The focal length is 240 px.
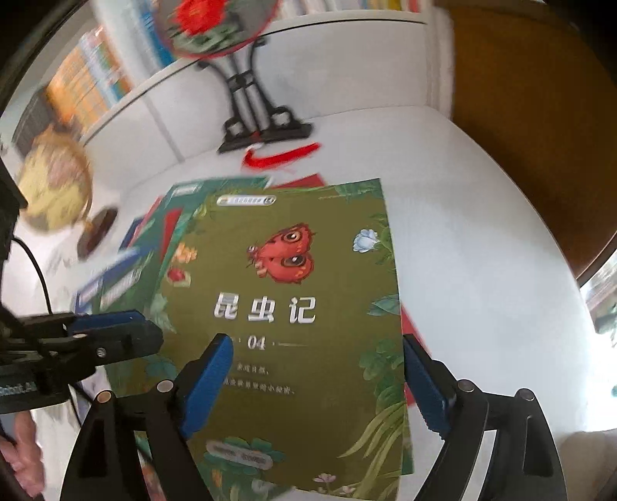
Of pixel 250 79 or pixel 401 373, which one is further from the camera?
pixel 250 79

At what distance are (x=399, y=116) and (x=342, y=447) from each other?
41.0 centimetres

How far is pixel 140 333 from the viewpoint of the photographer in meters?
0.10

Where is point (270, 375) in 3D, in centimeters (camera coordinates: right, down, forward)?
(-2.1, 5.2, 11.2)

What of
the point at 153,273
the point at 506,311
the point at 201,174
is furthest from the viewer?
the point at 201,174

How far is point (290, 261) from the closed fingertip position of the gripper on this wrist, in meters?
0.05

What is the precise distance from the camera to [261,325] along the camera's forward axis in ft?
0.42

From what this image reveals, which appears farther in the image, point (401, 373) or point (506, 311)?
point (506, 311)

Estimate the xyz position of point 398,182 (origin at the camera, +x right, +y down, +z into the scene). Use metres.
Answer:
(0.086, -0.090, 0.214)

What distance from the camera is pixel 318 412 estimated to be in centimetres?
9.9

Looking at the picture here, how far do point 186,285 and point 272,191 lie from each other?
10.7 cm

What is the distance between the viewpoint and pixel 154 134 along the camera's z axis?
12.57 inches

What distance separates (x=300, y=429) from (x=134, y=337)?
97mm

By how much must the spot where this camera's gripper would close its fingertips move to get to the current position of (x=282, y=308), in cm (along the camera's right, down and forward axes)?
(-1.7, -1.7, 0.4)

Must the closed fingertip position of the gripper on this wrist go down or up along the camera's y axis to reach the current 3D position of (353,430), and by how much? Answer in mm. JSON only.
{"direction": "down", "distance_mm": 36}

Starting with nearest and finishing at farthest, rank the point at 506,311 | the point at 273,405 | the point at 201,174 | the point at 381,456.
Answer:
the point at 381,456
the point at 273,405
the point at 506,311
the point at 201,174

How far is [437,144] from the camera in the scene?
242 millimetres

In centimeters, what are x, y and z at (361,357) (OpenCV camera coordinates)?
(2.5, 4.2, 11.0)

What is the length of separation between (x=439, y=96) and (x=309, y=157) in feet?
0.96

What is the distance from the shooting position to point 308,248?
0.507 ft

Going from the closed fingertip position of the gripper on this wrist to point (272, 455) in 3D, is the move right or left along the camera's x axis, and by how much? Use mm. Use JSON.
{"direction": "left", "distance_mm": 20}

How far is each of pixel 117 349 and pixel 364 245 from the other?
6.12 inches

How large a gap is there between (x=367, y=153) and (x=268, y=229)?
0.17 meters

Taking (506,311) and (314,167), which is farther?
(314,167)

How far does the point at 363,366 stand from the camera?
10.8 cm

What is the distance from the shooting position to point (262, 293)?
140mm

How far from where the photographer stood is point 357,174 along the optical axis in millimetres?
232
